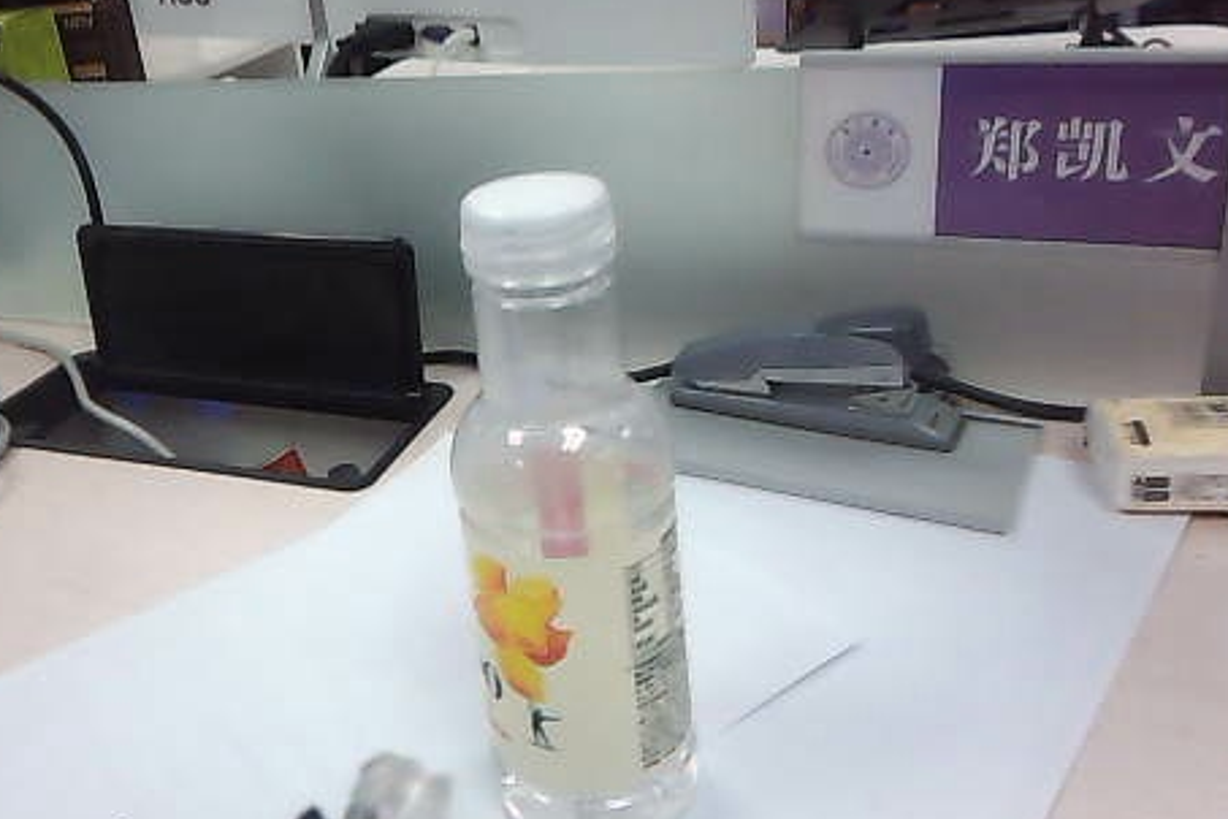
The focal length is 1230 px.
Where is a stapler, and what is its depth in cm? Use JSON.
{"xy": [836, 381], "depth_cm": 57.7}
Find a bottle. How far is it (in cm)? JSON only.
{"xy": [559, 465], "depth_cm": 32.8}
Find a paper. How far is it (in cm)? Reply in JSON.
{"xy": [229, 709], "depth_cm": 45.9}
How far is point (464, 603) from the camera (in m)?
0.50
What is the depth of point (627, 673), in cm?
34.9
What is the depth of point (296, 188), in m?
0.72
